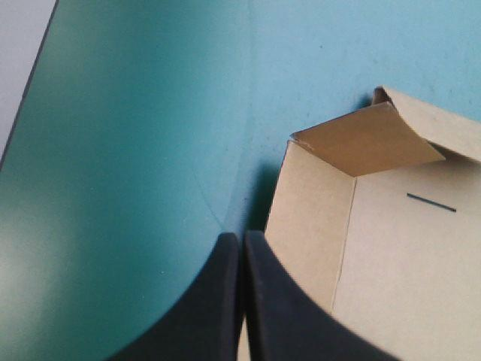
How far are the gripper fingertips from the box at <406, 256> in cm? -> Approx. 28.5 cm
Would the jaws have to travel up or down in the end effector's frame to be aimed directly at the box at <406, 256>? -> Down
